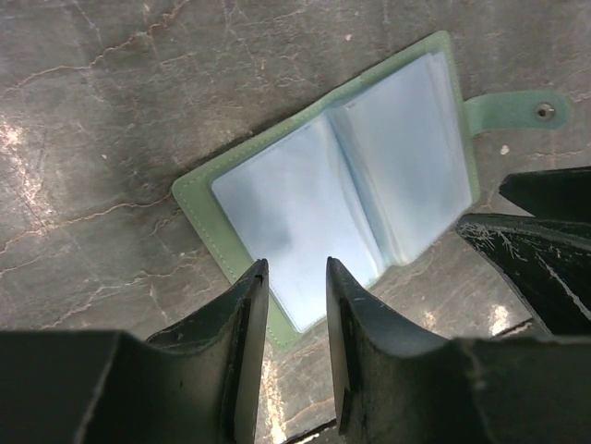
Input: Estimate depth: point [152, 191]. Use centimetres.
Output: 14.5 cm
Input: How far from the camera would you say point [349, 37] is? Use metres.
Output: 0.166 m
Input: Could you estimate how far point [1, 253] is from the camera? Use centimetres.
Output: 12.8 cm
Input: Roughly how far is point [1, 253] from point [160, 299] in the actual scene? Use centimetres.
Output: 5.9 cm
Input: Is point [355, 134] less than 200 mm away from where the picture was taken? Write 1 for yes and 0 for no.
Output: 1
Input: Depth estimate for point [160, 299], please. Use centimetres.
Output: 15.8 cm
